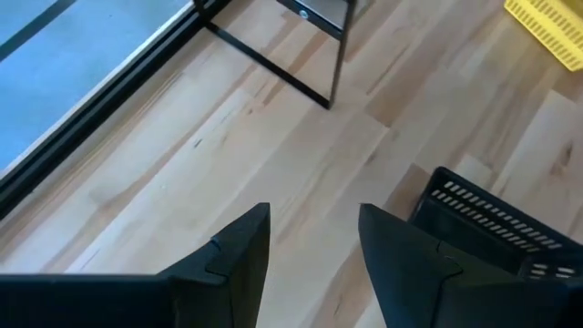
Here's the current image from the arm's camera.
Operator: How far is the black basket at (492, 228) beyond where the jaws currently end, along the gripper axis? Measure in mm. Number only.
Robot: 170
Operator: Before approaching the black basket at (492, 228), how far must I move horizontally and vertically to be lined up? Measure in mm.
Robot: right 198 and down 110
